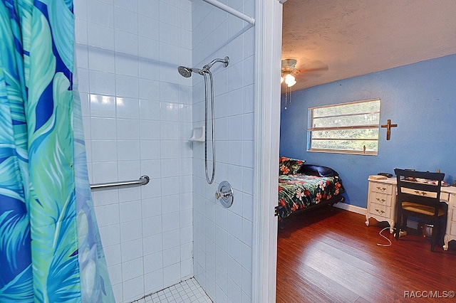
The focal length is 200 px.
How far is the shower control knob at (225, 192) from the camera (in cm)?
134.9
